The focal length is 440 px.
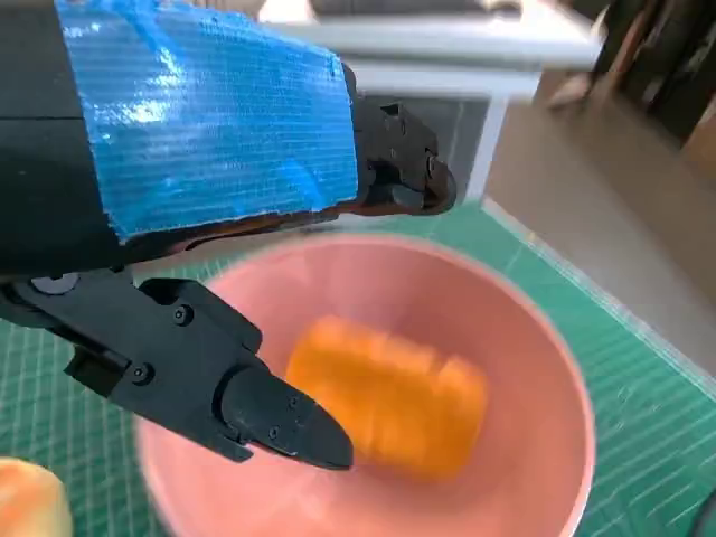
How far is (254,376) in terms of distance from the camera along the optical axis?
9.1cm

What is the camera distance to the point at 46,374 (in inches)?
11.82

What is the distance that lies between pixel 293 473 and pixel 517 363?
0.452 ft

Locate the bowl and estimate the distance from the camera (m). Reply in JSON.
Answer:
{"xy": [537, 336], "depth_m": 0.235}

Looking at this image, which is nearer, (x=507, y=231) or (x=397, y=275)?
(x=397, y=275)

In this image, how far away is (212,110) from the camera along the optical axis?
0.062m

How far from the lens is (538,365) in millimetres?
231

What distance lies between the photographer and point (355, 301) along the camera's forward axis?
29.1 cm

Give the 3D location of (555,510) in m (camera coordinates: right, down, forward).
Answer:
(0.080, 0.096, 0.175)

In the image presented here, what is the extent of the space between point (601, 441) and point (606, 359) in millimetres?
76

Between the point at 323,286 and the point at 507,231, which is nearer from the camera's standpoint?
the point at 323,286

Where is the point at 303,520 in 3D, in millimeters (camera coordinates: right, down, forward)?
(-27, 126, 220)

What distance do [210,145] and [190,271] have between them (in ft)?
1.115

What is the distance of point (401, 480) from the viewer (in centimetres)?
24.5

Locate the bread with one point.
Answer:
(387, 392)

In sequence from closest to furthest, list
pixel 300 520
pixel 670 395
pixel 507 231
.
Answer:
pixel 300 520 → pixel 670 395 → pixel 507 231

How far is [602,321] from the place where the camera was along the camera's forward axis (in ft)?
1.215

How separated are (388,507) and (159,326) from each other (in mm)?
203

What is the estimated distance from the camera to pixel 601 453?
0.279 meters
